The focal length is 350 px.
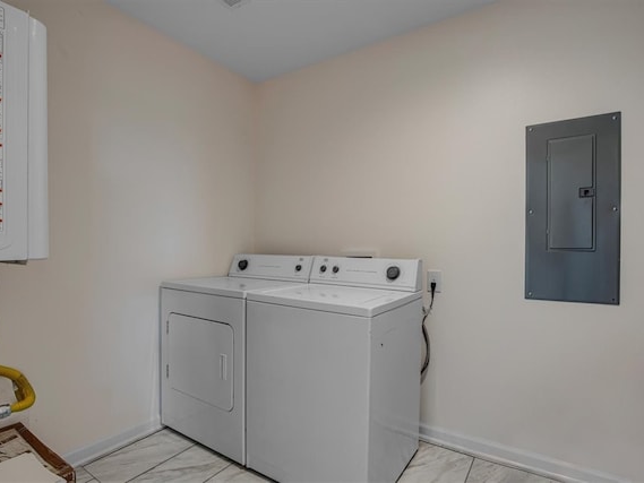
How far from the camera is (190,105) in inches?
90.5

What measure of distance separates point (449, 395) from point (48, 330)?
2.03 metres

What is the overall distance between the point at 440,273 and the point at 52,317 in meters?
1.94

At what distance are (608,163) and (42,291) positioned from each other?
261 cm

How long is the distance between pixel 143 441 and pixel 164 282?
875mm

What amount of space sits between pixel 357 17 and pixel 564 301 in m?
1.82

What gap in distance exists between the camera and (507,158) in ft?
5.74

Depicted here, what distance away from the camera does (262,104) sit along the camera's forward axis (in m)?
2.77

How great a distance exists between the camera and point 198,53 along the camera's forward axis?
2337 millimetres

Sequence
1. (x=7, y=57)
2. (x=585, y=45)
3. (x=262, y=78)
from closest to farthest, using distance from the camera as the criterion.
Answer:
(x=7, y=57), (x=585, y=45), (x=262, y=78)

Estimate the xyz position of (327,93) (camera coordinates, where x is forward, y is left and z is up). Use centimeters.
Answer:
(240, -4, 101)

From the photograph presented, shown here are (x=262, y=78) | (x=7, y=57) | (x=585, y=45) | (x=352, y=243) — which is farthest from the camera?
(x=262, y=78)

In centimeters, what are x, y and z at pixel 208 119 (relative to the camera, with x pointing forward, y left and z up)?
(242, 76, 83)

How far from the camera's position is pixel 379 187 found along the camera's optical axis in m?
2.17

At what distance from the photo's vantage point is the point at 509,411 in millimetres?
1739

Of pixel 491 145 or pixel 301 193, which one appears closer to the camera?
pixel 491 145

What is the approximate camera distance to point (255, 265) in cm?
245

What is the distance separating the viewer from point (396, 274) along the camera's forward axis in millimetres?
1855

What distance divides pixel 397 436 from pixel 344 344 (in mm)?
582

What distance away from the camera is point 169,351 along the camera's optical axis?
2082 mm

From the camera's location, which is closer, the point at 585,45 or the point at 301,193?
the point at 585,45

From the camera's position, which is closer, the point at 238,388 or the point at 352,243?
the point at 238,388

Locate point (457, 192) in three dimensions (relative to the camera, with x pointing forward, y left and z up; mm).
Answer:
(1888, -743, 265)
